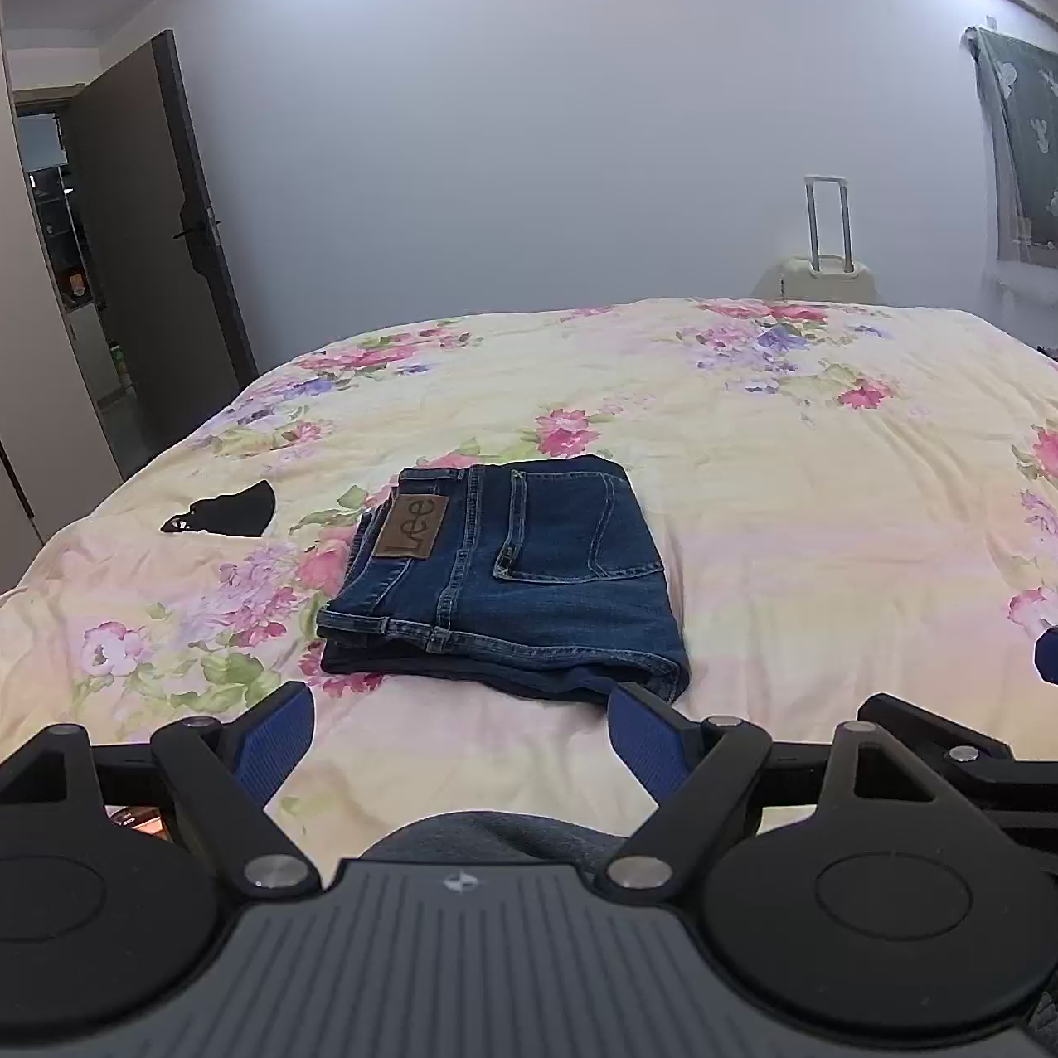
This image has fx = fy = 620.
the jeans near column 537, row 591 est. width: 26.3 cm.
farther object (the jeans near column 537, row 591 | the back pocket near column 574, row 527): The back pocket.
estimated 3D distance, the back pocket near column 574, row 527 to the bedspread near column 878, row 497: 32.8 cm.
sensor-to-bedspread near column 878, row 497 distance: 52.3 cm.
